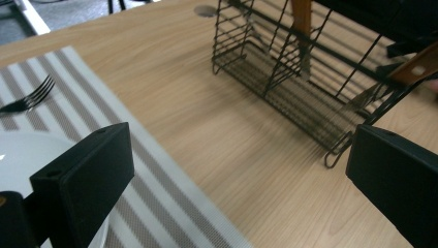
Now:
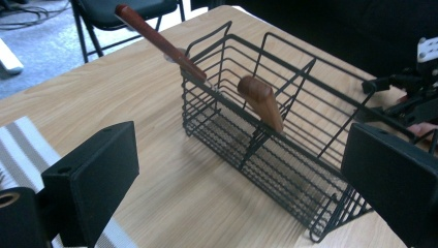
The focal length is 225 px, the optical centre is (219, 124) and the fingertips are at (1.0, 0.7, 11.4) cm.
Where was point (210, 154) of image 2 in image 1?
[235, 90]
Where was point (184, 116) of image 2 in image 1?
[215, 53]
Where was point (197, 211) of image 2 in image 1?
[221, 132]
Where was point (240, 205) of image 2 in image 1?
[260, 132]
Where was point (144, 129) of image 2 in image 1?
[174, 66]
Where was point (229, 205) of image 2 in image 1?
[250, 130]
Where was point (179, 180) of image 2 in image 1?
[205, 107]
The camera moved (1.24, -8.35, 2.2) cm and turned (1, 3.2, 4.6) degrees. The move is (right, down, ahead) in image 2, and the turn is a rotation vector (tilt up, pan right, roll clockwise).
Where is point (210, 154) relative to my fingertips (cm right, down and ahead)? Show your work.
In image 1: (235, 90)
Lens distortion: small
Corrected for the turn = (235, 90) rotated by (-1, -3.2, -4.6) degrees = (220, 93)
Disparity in y = 93 - 154 = -61 px
Pixels from centre = 93 - 124 = -31 px
Depth = (focal length * move down - pixels from centre * move ahead) / disparity = (225 * (-8.35) - (-31) * 2.2) / (-61) = (-1878.75 - (-68.2)) / (-61) = -1810.55 / (-61) = 29.7 cm
Right of the camera = (x - centre x) * depth / focal length = (210 - 219) * 29.7 / 225 = -1.2 cm
Down from the camera = (y - centre y) * depth / focal length = (154 - 124) * 29.7 / 225 = 4.0 cm
From the fingertips = (right, down, depth) - fingertips = (-1.2, 4.0, 29.7) - (1.0, 0.7, 11.4) = (-2.2, 3.3, 18.3) cm
Would closing now pinch that exact spot? no
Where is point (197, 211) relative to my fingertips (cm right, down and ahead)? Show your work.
In image 1: (221, 132)
Lens distortion: small
Corrected for the turn = (221, 132) rotated by (-1, -3.2, -4.6) degrees = (209, 136)
Disparity in y = 136 - 211 = -75 px
Pixels from centre = 136 - 124 = 12 px
Depth = (focal length * move down - pixels from centre * move ahead) / disparity = (225 * (-8.35) - 12 * 2.2) / (-75) = (-1878.75 - 26.4) / (-75) = -1905.15 / (-75) = 25.4 cm
Right of the camera = (x - centre x) * depth / focal length = (197 - 219) * 25.4 / 225 = -2.5 cm
Down from the camera = (y - centre y) * depth / focal length = (211 - 124) * 25.4 / 225 = 9.8 cm
From the fingertips = (right, down, depth) - fingertips = (-2.5, 9.8, 25.4) - (1.0, 0.7, 11.4) = (-3.5, 9.1, 14.0) cm
Would closing now pinch that exact spot? no
